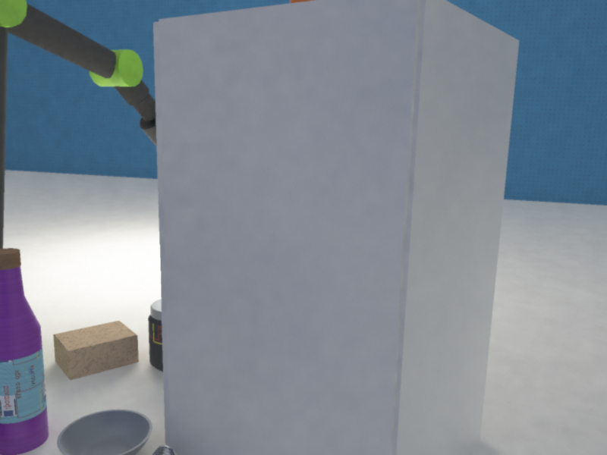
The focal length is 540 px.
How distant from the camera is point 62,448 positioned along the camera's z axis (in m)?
0.586

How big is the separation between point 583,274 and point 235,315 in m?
1.223

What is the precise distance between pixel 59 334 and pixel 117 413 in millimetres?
245

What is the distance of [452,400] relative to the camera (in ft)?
1.770

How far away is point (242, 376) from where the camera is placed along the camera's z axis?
1.662 ft

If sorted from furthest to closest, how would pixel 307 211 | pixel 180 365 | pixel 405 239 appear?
pixel 180 365
pixel 307 211
pixel 405 239

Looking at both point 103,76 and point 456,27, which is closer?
point 456,27

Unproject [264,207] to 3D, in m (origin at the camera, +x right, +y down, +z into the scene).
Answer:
(-0.033, -0.017, 0.461)

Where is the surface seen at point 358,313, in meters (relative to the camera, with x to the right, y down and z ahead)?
(0.043, 0.068, 0.423)

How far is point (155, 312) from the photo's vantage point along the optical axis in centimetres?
80.6

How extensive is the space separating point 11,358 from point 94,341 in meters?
0.224

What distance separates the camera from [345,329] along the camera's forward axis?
1.419ft

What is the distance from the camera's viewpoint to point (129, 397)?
0.744 metres

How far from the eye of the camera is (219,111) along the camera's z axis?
1.554 feet

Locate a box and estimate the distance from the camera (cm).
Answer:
[95,349], 80.3 cm

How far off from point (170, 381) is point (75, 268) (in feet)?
2.954

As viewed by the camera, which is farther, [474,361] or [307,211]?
[474,361]

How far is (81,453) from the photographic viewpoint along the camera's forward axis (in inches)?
24.08
